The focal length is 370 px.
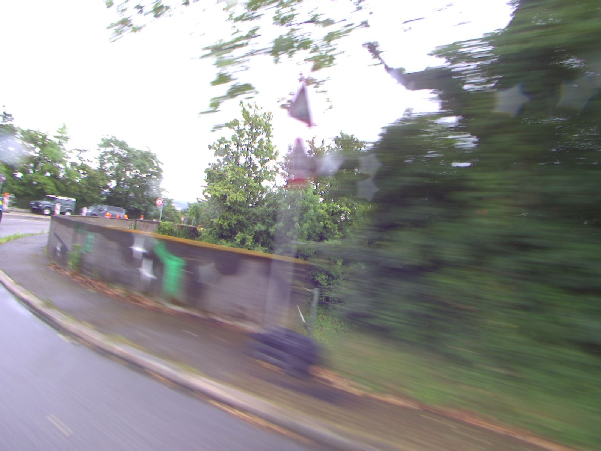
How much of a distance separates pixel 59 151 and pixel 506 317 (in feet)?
150

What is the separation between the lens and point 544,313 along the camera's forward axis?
4.29 m

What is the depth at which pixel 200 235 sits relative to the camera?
112 ft

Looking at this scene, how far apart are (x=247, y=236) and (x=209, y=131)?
25.6 m

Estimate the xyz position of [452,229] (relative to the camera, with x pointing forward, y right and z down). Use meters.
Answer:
(4.74, 1.91, 0.05)

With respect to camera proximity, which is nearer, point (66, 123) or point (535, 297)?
point (535, 297)

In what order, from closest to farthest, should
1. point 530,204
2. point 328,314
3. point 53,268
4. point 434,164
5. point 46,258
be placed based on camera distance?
point 530,204 < point 434,164 < point 53,268 < point 46,258 < point 328,314

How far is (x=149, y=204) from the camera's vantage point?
49552mm

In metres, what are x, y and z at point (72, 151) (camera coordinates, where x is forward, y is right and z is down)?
(39.89, -24.95, -7.81)

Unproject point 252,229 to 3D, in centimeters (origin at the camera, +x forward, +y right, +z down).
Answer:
(3055, -394, 36)

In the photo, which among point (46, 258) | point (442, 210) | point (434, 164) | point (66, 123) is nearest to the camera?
point (434, 164)

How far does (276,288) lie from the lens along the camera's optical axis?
514 cm

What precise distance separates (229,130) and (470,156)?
3160mm

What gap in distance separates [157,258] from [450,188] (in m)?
4.66

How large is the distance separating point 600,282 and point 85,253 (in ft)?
27.0

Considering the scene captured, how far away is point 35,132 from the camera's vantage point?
128 ft

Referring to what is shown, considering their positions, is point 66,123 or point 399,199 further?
point 66,123

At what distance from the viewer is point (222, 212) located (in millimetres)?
32102

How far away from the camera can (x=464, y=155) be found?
5.02 meters

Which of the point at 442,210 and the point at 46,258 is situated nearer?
the point at 442,210

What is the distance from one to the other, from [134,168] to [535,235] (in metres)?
47.3

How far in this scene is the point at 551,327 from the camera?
4.00 meters

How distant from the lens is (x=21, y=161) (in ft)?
119
